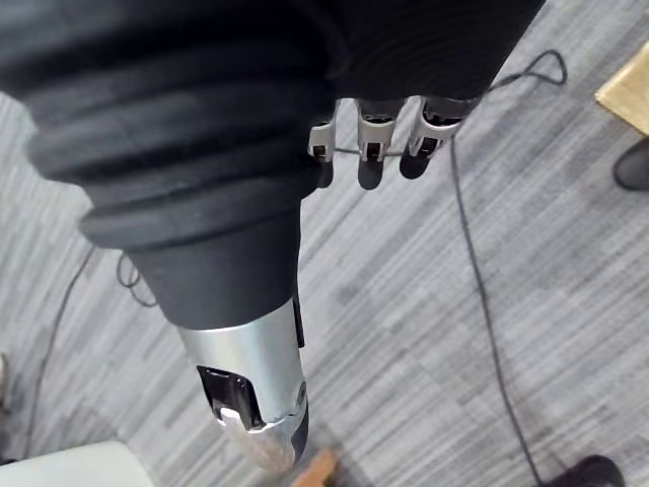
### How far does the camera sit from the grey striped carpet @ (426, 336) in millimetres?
545

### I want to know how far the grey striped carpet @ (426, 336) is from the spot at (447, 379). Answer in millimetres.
79

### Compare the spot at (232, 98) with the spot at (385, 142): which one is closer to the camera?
spot at (232, 98)

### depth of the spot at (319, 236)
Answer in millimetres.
649

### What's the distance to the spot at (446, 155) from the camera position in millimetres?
537

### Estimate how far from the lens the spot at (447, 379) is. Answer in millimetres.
528

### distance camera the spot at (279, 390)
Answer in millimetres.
67

